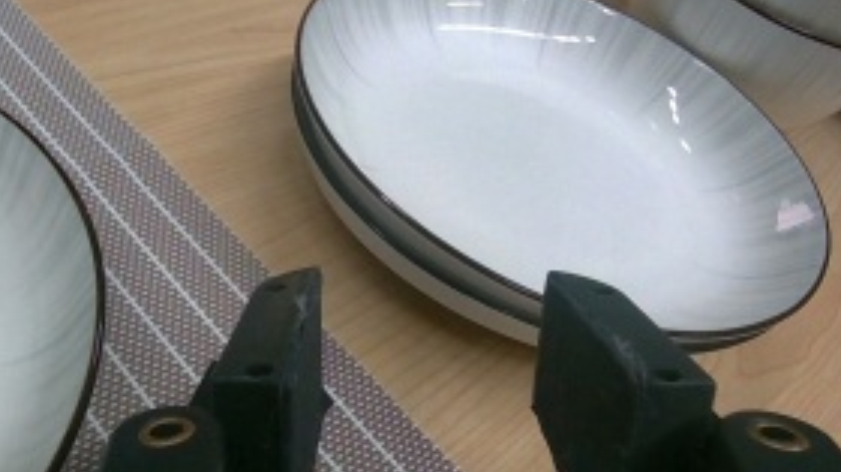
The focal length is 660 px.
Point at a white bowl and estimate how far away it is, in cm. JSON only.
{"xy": [557, 148], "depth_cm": 24.4}
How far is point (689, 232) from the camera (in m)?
0.230
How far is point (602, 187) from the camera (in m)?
0.237
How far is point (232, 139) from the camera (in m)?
0.224
